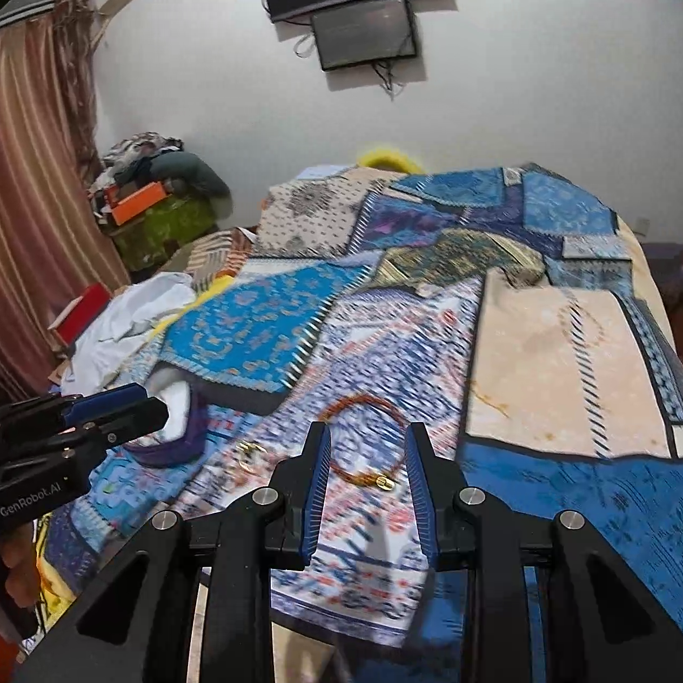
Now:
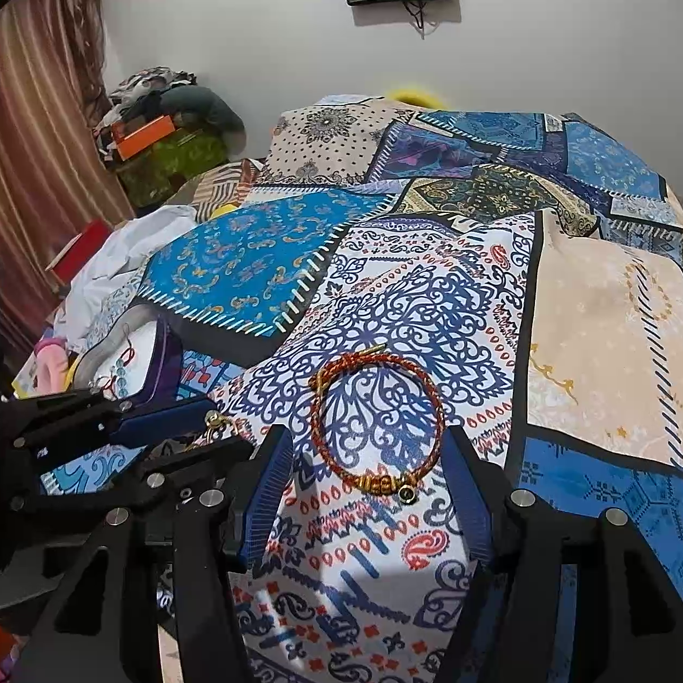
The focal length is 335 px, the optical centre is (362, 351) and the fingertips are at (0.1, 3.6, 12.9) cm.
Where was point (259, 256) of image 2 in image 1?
[264, 327]
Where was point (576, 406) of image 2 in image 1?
[509, 421]
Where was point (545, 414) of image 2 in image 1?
[483, 428]
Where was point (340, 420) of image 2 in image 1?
[338, 441]
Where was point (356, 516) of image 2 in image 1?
[353, 502]
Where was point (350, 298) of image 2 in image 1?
[340, 359]
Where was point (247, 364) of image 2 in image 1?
[264, 413]
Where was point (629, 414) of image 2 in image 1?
[558, 423]
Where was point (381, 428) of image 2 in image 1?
[366, 444]
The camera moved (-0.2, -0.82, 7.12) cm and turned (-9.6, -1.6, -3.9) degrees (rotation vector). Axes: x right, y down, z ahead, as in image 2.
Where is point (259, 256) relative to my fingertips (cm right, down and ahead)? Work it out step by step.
Same point in image 1: (264, 327)
Lens distortion: too large to triangulate
Depth by eye ≈ 29.1 cm
Right of the camera ≈ -9.5 cm
Down from the camera ≈ -8.8 cm
Offset = (right, down, depth) − fingertips = (-9.5, -8.8, 29.1) − (0.1, 3.6, 12.9) = (-9.6, -12.4, 16.2) cm
Would the fingertips close on that exact spot? no
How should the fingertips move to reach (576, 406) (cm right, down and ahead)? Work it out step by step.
Same point in image 1: (509, 421)
Lens distortion: too large to triangulate
Depth by eye ≈ 13.6 cm
Right of the camera ≈ 10.3 cm
Down from the camera ≈ 2.6 cm
Offset = (right, down, depth) − fingertips = (10.3, 2.6, 13.6) − (0.1, 3.6, 12.9) = (10.2, -1.0, 0.7) cm
Would the fingertips close on that exact spot? no
